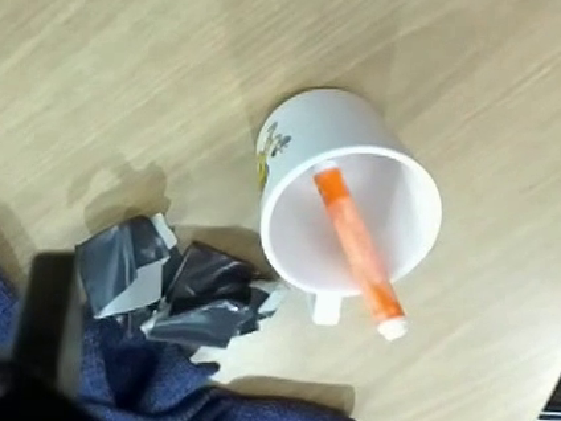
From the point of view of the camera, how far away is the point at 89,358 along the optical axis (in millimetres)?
599

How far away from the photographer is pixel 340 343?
0.68 m

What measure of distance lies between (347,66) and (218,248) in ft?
0.46

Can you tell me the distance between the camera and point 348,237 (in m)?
0.53

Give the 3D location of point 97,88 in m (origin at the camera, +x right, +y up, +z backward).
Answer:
(-0.104, 0.069, -0.539)

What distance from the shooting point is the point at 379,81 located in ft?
1.87

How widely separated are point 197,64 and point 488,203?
214mm

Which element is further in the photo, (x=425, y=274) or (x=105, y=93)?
(x=425, y=274)

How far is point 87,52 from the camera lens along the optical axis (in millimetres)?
525

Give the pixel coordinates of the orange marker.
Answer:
[355, 241]

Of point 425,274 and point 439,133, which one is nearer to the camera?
point 439,133

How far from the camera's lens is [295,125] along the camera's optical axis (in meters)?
0.53

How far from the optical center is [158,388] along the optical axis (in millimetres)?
627

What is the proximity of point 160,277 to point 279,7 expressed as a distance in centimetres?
17.0

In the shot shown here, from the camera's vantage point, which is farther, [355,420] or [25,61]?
[355,420]

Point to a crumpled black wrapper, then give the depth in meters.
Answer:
(173, 282), 0.595 meters

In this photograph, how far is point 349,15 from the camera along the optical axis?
0.54m

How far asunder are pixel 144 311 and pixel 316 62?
0.596 ft

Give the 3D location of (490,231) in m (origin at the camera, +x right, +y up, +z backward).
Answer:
(0.133, -0.013, -0.649)
